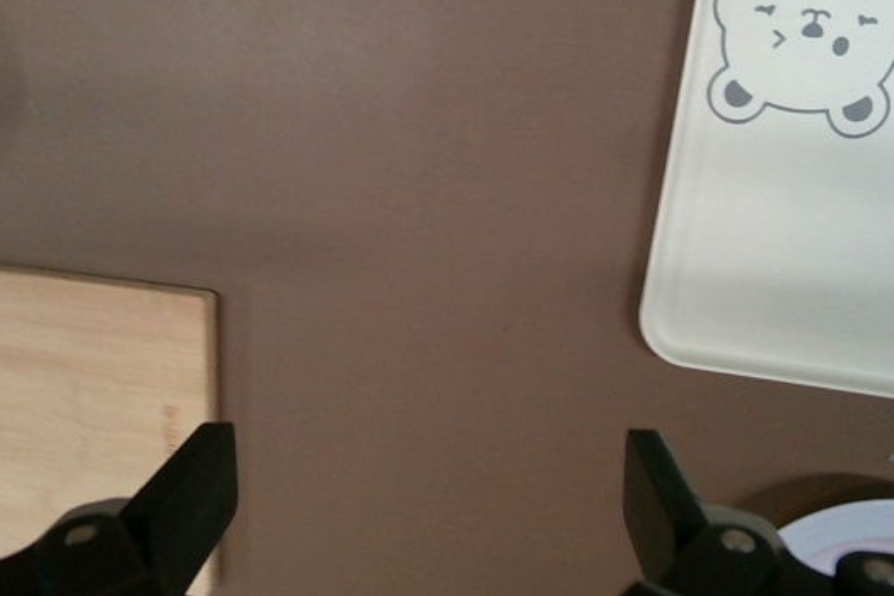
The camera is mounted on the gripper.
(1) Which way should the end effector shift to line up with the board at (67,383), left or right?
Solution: Left
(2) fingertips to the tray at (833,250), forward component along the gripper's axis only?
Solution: 9.6 in
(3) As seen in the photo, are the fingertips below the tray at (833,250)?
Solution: Yes
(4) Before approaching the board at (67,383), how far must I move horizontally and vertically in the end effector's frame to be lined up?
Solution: Left 11.2 in, down 3.4 in
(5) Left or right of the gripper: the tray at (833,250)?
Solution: Right
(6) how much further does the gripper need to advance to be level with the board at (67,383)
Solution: 11.9 in
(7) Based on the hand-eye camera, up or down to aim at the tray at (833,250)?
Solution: Up
